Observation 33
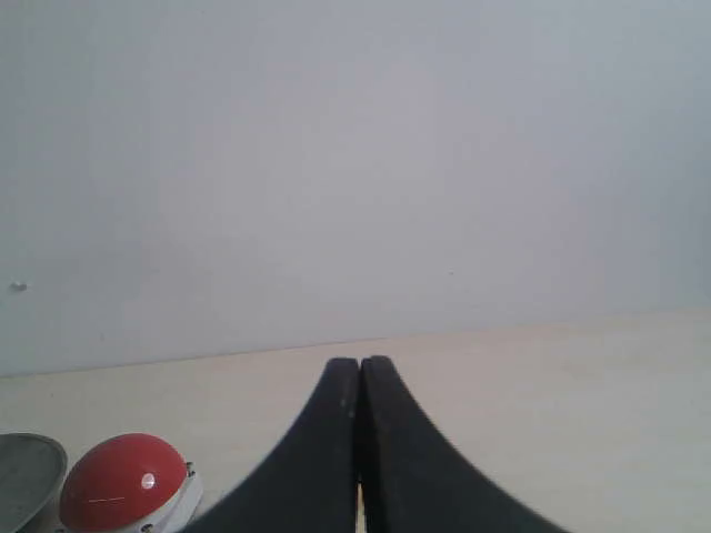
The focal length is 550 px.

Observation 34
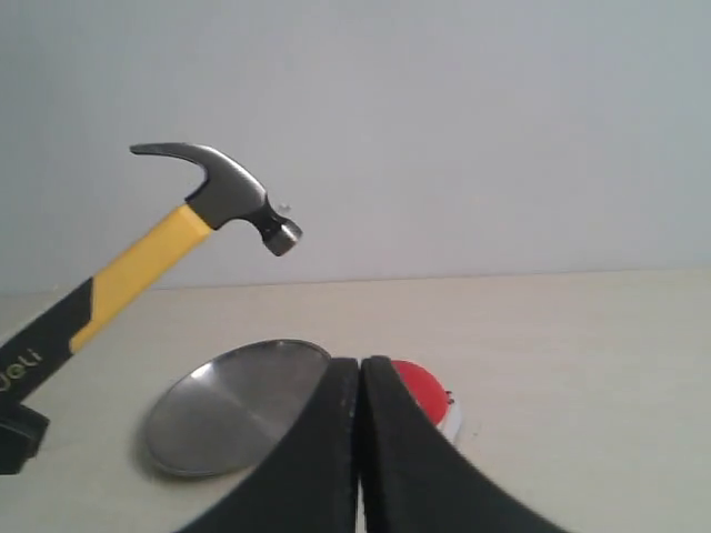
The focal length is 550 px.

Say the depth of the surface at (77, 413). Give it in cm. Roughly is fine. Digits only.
65
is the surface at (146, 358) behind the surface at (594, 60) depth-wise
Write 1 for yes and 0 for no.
1
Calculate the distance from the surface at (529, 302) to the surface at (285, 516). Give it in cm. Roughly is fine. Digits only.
61
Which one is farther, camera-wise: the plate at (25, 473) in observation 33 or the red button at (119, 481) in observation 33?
plate
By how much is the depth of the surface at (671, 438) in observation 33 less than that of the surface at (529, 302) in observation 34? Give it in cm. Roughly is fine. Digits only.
16
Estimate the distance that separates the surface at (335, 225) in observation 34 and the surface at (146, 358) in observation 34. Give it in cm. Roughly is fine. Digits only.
31
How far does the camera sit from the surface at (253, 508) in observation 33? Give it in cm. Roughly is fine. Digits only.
6
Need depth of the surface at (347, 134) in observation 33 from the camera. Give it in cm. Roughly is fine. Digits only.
64
